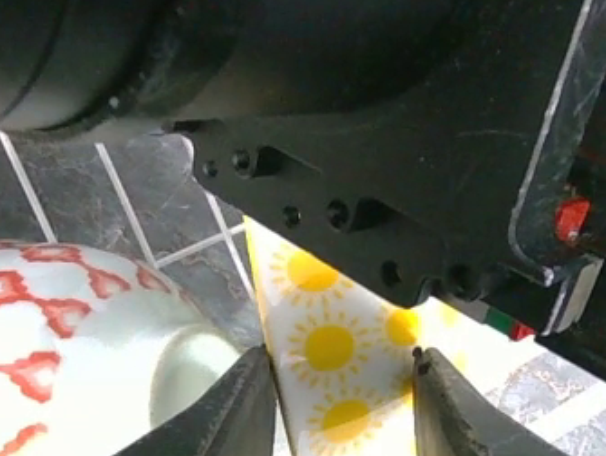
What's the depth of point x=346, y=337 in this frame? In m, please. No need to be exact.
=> 0.14 metres
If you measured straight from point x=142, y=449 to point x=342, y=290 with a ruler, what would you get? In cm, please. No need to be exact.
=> 6 centimetres
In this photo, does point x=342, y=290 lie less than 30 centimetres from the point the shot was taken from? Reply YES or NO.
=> YES
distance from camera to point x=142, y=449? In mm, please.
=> 90 millimetres
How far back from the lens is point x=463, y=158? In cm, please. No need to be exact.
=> 8 centimetres
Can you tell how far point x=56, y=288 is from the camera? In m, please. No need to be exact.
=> 0.16 metres
